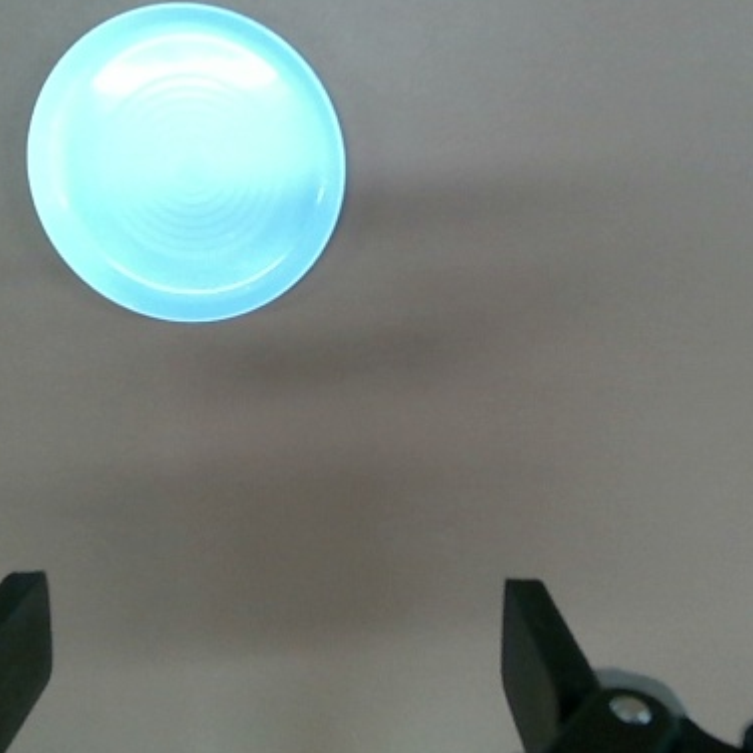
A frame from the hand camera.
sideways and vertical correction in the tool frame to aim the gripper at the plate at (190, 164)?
Left by 7.4 cm and up by 11.6 cm
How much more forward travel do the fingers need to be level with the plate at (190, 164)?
32.3 cm
